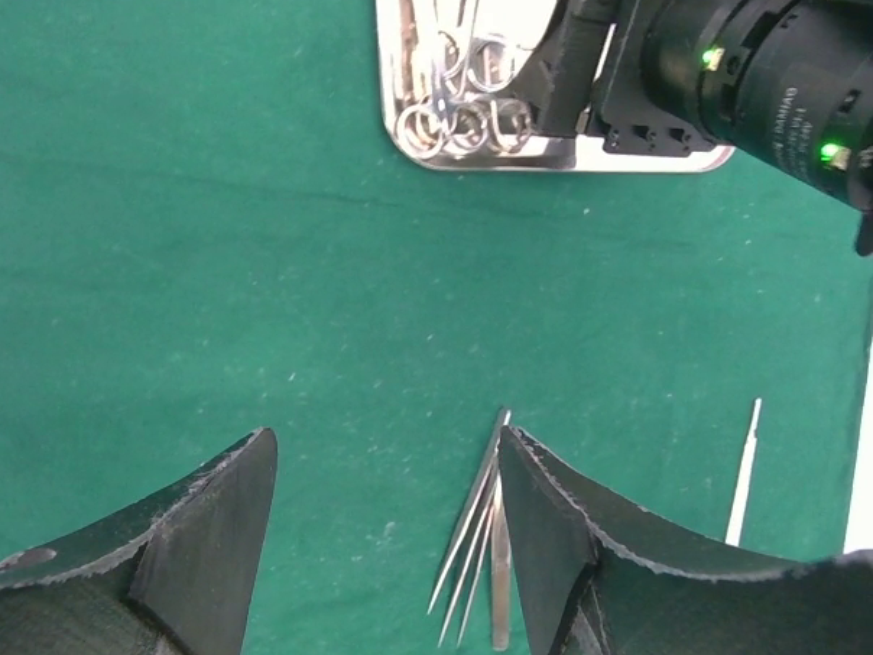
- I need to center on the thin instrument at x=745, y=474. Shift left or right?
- right
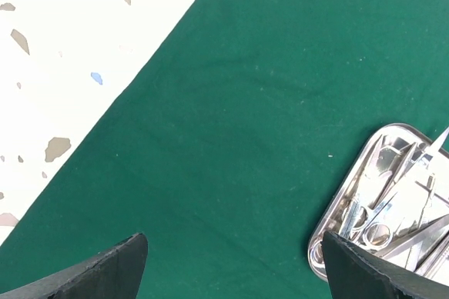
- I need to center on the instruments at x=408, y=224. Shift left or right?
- right
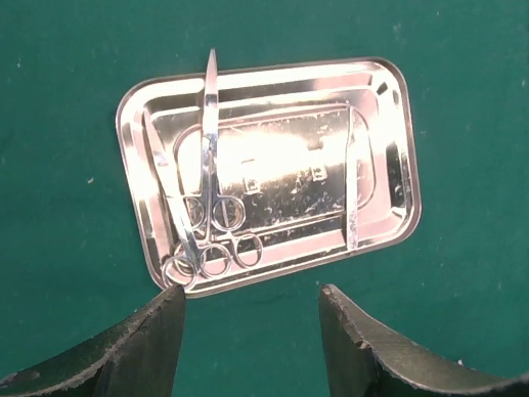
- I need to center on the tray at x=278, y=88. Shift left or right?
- right
